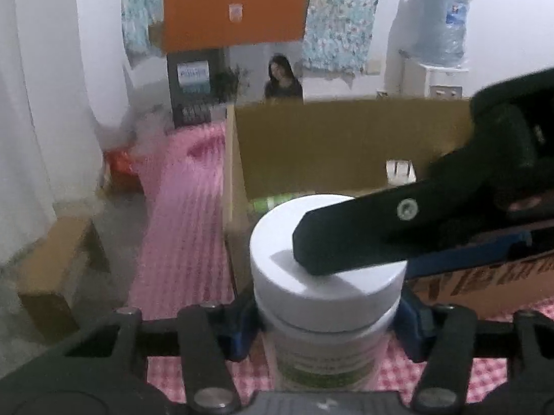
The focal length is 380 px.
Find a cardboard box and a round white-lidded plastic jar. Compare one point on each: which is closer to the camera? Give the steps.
Cardboard box: pixel (335, 145), depth ≈ 41.6 cm
Round white-lidded plastic jar: pixel (327, 328), depth ≈ 10.4 cm
Compare the depths: 10.4 < 41.6
Closer to the camera: round white-lidded plastic jar
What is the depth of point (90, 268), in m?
0.94
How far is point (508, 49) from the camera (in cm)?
203.8
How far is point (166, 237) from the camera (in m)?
0.36
